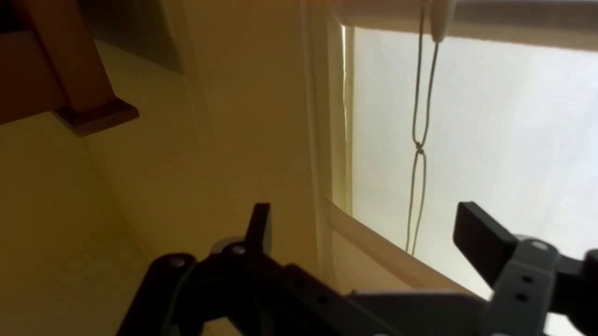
1. Any idea how far the point at (36, 38) is from the pale pull knob near (441, 21)? Write null for anything that's not in the picture.
Taking depth into account, the point at (36, 38) and the pale pull knob near (441, 21) are 13.6 in apart.
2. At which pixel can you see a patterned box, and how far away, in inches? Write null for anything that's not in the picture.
null
